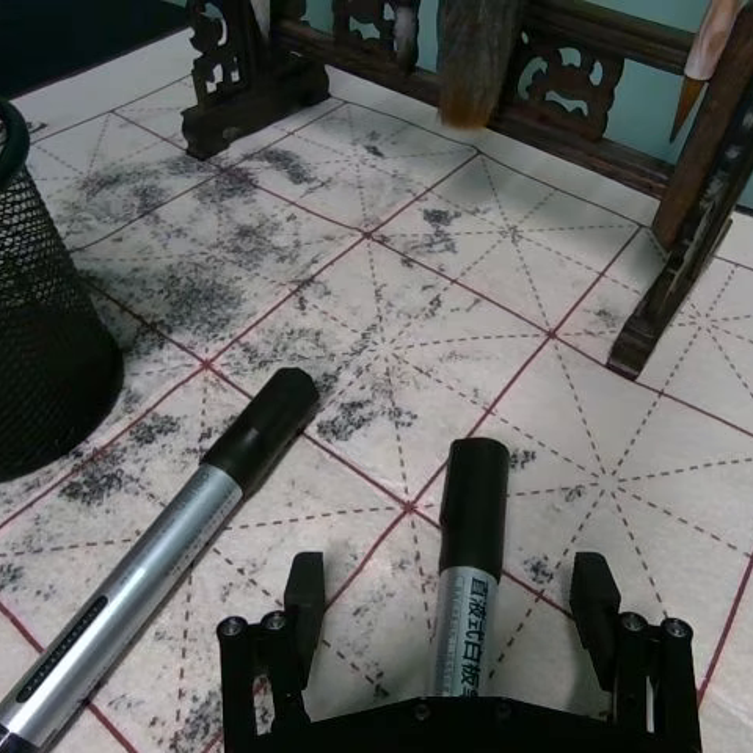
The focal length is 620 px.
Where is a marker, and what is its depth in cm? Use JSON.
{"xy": [38, 706], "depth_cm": 15.4}
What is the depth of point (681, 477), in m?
0.22
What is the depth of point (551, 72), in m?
0.24
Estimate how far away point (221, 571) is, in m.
0.19
